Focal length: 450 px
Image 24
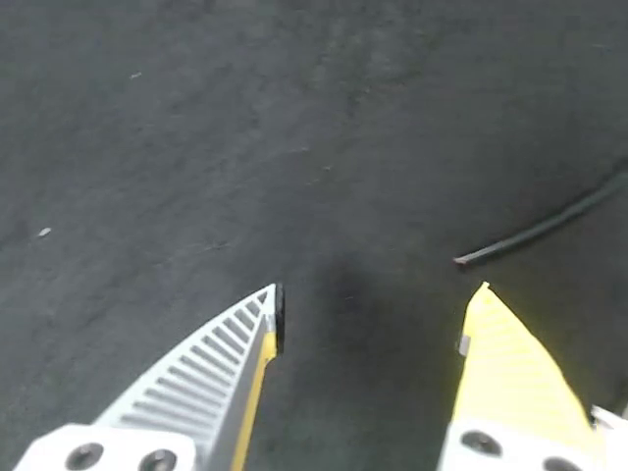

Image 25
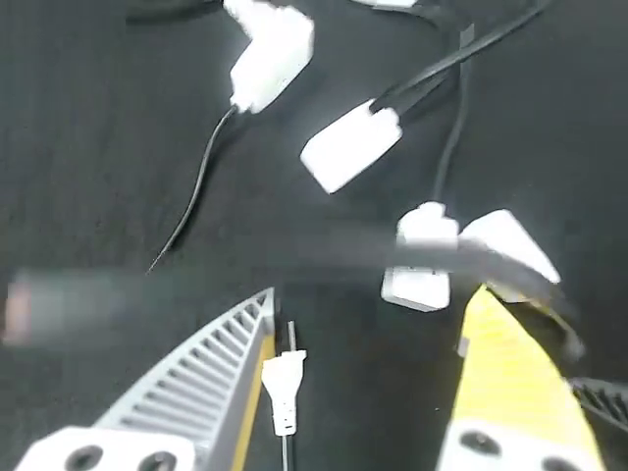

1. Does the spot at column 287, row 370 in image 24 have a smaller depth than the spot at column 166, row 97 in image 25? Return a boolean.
True
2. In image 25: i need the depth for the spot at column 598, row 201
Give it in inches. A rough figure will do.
11 in
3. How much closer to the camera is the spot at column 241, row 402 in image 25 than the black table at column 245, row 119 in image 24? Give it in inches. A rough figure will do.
3 in
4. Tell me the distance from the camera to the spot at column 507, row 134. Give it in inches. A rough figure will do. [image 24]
6 in
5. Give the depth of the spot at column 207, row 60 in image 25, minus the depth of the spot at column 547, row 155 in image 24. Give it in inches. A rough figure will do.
4 in
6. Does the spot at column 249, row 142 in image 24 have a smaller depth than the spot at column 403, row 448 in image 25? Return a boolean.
True
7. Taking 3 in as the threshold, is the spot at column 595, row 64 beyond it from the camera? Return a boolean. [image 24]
True
